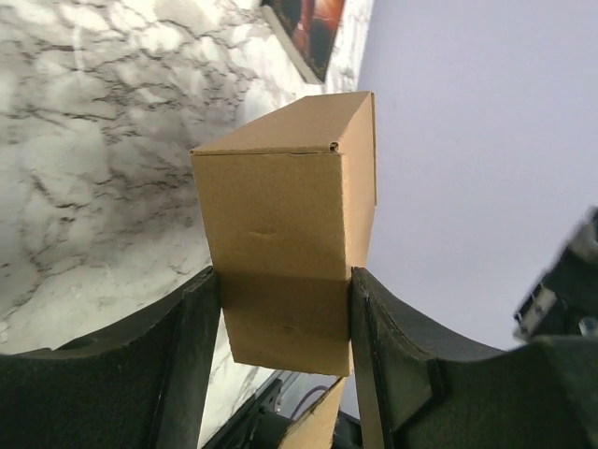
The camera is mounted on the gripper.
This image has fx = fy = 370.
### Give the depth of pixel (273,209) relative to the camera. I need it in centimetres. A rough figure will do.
12 cm.

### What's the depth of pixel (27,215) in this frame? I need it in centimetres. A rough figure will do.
15 cm.

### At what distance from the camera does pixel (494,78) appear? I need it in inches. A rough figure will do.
26 in.

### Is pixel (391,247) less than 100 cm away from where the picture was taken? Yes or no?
Yes.

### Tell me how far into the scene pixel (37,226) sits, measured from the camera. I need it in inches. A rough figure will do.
6 in.

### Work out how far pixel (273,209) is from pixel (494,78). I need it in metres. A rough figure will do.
0.71 m.

